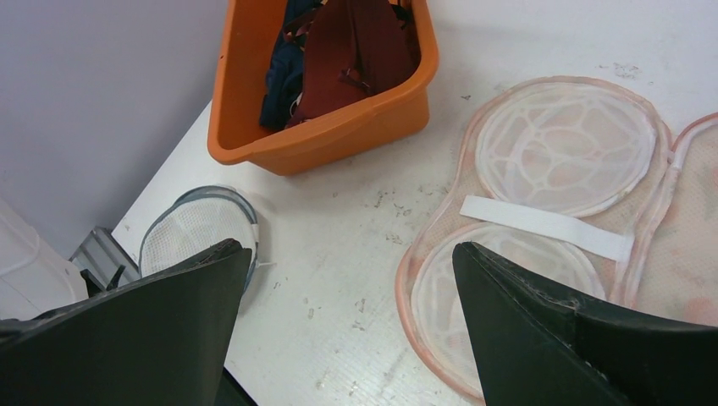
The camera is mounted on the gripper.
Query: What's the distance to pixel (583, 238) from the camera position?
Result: The distance from the camera to pixel (583, 238) is 30.2 centimeters.
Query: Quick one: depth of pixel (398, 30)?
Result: Relative to the camera, pixel (398, 30) sits at a depth of 36.5 centimeters.
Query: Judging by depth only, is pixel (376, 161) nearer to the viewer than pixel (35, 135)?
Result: Yes
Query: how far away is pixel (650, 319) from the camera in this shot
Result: Pixel (650, 319) has a depth from the camera of 7.1 centimeters.
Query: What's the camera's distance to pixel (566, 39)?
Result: The z-distance from the camera to pixel (566, 39) is 41.7 centimeters.
